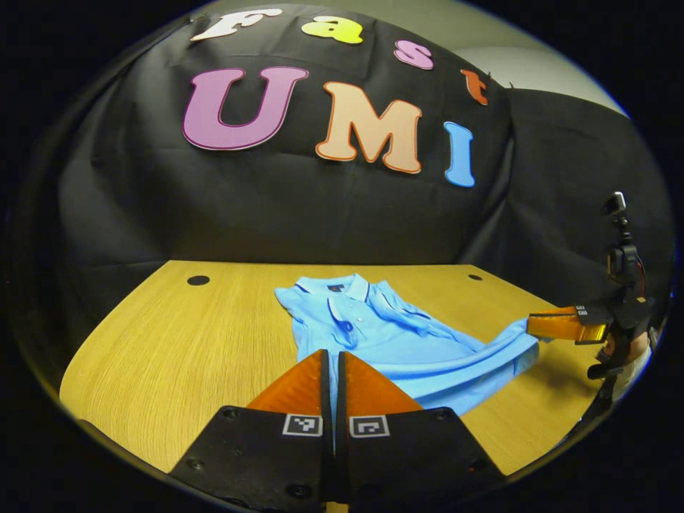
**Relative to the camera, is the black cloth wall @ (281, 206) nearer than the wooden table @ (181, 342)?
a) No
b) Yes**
a) No

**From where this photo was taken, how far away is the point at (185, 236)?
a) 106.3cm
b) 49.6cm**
b) 49.6cm

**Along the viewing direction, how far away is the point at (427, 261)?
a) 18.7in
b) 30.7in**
b) 30.7in

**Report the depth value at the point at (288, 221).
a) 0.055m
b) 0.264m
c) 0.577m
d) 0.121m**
c) 0.577m

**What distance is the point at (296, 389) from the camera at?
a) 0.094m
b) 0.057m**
a) 0.094m

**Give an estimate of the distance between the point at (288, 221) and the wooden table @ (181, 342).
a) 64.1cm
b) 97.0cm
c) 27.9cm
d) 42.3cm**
d) 42.3cm

